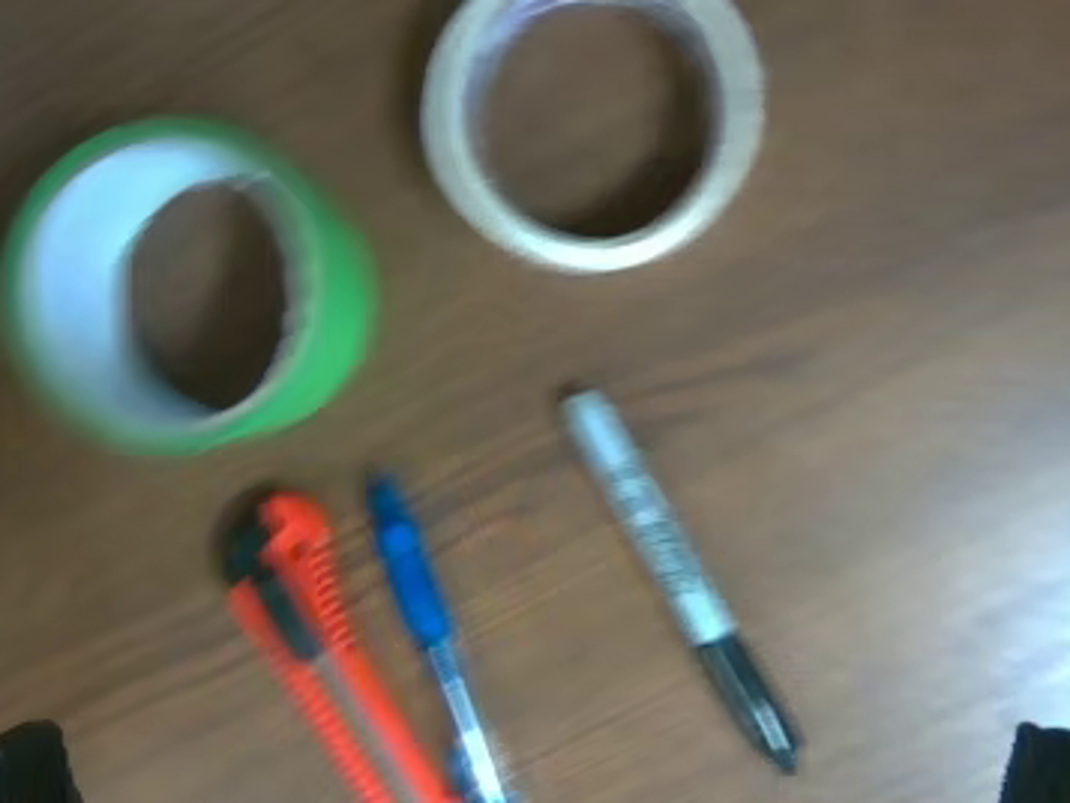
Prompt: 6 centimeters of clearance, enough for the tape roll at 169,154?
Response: no

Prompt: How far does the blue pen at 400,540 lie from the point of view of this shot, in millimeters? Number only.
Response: 306

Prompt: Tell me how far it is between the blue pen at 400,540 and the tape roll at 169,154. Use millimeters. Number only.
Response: 132

